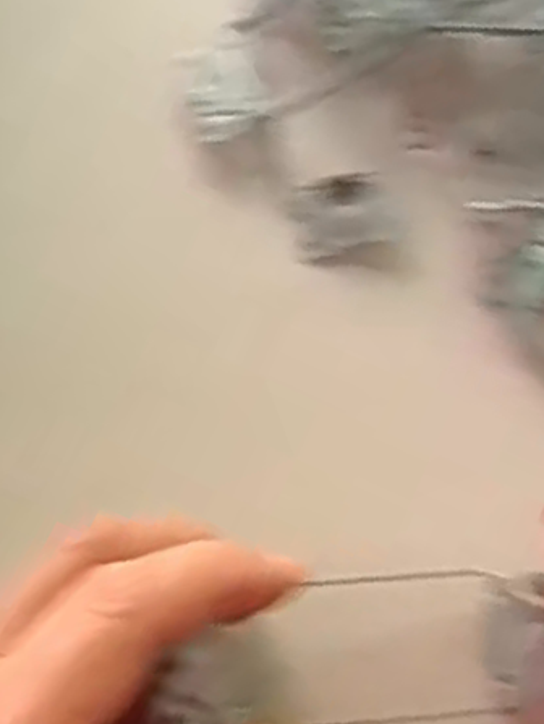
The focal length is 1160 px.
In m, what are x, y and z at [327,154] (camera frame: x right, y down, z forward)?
(0.017, -0.063, 0.345)

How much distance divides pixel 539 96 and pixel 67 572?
0.629ft

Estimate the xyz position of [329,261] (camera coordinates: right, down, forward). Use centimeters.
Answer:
(1.7, -3.0, 34.6)

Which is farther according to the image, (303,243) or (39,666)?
(303,243)

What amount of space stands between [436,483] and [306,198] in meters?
0.09

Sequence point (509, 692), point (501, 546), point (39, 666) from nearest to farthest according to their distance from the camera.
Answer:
point (39, 666), point (509, 692), point (501, 546)

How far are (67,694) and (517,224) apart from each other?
0.588ft

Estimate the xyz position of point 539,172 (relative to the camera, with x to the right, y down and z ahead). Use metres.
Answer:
(0.081, -0.057, 0.341)

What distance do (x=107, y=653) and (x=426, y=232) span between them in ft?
0.50

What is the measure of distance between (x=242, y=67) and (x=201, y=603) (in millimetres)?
165

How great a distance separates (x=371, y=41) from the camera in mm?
345

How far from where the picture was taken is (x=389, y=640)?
0.32m

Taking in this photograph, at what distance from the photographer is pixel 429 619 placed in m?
0.32

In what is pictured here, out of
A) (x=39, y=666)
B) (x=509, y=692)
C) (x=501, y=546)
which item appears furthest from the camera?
(x=501, y=546)

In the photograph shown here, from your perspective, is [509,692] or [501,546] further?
[501,546]

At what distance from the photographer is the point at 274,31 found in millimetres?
355

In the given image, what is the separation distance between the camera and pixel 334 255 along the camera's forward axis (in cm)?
34.5

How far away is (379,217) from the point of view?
0.34m

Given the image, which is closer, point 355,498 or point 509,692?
point 509,692

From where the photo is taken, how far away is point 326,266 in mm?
347

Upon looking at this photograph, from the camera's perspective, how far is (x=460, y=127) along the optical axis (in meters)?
0.34

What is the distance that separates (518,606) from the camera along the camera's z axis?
304 mm

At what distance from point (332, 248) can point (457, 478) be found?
7.7 centimetres
